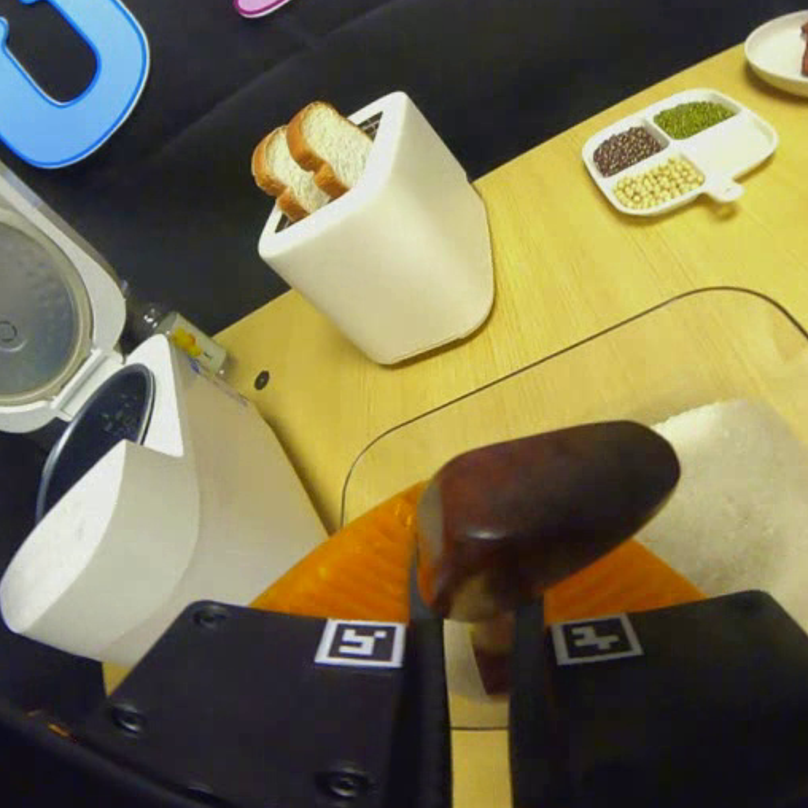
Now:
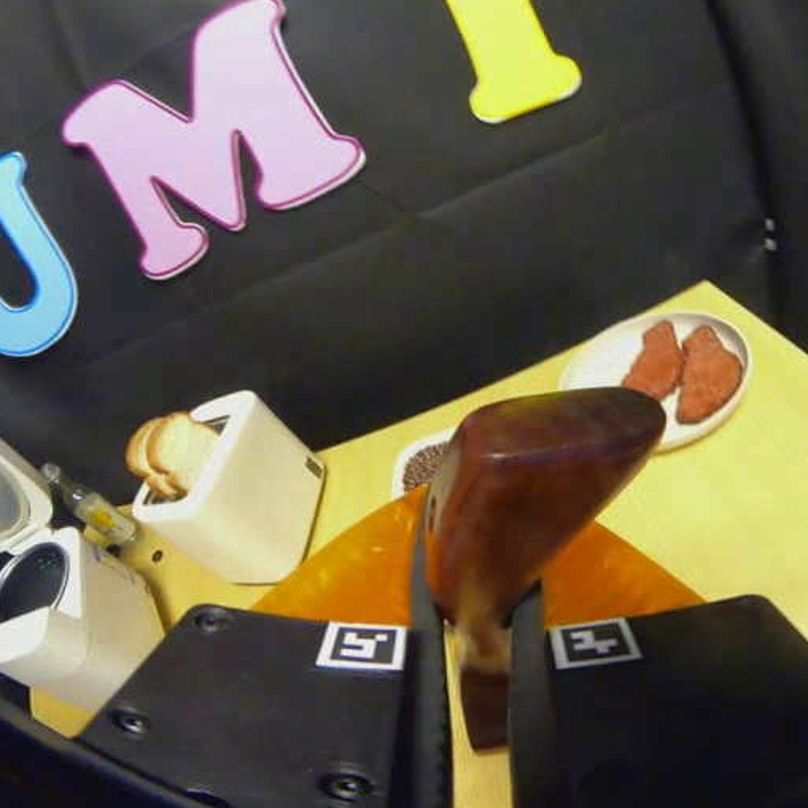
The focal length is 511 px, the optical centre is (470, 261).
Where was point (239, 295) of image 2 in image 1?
[355, 20]
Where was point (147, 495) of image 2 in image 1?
[280, 219]
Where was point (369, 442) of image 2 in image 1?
[527, 160]
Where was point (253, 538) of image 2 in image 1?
[443, 246]
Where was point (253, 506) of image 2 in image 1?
[433, 202]
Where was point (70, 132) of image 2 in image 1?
out of view
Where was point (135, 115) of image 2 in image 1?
out of view
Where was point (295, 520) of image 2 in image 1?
[476, 240]
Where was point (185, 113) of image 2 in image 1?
out of view
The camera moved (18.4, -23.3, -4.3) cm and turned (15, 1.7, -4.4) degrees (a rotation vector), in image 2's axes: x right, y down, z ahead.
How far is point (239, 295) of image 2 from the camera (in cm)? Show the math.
Match in image 1: (355, 20)
Lens distortion: too large to triangulate
Estimated depth ~ 65.0 cm
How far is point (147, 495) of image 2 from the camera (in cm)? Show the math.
Match in image 1: (280, 219)
Lens distortion: too large to triangulate
Estimated depth ~ 40.6 cm
